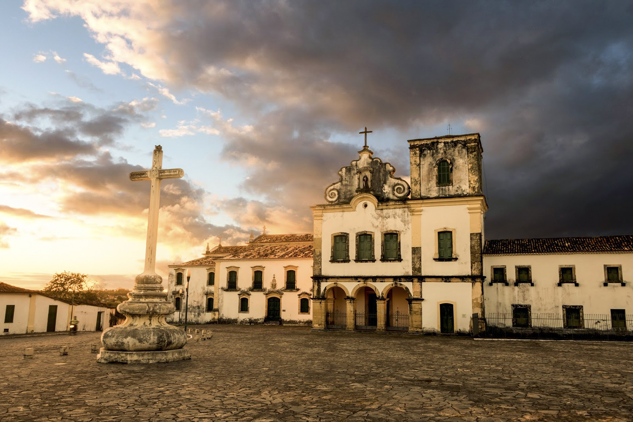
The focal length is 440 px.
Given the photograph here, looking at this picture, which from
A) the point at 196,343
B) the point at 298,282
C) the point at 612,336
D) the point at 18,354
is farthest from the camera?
the point at 298,282

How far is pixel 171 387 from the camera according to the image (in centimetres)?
863

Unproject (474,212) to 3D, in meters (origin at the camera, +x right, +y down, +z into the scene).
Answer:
(9.30, 0.11, 25.97)

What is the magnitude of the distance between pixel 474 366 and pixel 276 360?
5701mm

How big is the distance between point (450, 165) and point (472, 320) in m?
9.34

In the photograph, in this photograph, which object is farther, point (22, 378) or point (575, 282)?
point (575, 282)

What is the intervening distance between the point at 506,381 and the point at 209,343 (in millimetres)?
12712

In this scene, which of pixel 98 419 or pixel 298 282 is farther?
pixel 298 282

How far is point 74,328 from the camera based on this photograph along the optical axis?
29719 millimetres

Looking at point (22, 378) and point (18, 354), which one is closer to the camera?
point (22, 378)

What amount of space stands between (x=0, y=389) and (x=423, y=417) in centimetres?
774

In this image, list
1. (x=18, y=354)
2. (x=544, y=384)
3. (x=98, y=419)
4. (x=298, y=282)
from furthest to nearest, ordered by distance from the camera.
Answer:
(x=298, y=282) → (x=18, y=354) → (x=544, y=384) → (x=98, y=419)

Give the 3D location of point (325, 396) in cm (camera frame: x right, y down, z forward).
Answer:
(17, 339, 804)

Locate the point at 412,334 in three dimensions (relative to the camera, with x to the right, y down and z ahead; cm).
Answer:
(569, 725, 2602)

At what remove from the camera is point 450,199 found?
26.4 metres

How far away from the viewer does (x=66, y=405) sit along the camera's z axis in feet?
23.2

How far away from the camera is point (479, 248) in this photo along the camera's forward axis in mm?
25547

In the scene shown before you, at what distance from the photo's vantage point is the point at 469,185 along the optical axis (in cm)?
2662

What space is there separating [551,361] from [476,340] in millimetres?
8622

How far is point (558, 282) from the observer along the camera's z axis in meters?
25.5

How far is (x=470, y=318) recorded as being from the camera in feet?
82.5

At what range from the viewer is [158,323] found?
12.6 m

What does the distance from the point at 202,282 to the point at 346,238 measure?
17509mm
